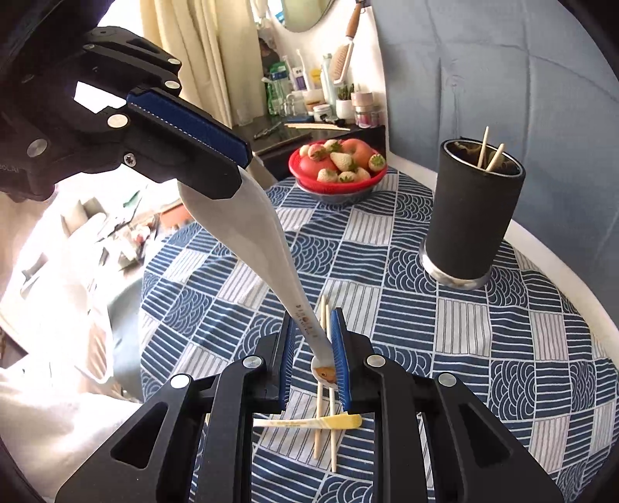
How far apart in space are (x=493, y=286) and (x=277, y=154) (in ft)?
1.618

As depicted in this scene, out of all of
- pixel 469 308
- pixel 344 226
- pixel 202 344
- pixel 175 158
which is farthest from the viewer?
pixel 344 226

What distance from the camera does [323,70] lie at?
575 millimetres

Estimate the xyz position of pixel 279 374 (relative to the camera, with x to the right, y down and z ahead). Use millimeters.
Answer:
(-10, 40, 74)

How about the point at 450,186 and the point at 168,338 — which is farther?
the point at 168,338

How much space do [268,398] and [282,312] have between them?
22.5cm

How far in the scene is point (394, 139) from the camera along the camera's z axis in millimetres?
547

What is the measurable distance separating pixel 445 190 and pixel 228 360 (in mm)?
312

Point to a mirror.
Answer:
[305, 14]

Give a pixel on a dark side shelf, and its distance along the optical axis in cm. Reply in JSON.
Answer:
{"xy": [309, 133], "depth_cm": 56.0}

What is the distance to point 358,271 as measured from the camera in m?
0.310

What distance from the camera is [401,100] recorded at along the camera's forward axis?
1.462 ft

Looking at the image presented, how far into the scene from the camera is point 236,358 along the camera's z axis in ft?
0.829

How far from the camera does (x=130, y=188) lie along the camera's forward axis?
75.64 inches

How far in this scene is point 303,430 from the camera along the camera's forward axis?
0.607 feet

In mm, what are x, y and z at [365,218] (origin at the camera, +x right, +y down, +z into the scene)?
(94, -64, 390)

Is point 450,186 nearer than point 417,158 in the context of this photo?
Yes

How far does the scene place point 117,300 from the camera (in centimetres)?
71.9

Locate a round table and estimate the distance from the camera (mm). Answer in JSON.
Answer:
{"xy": [509, 313], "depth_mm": 215}

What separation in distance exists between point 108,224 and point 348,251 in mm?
2044
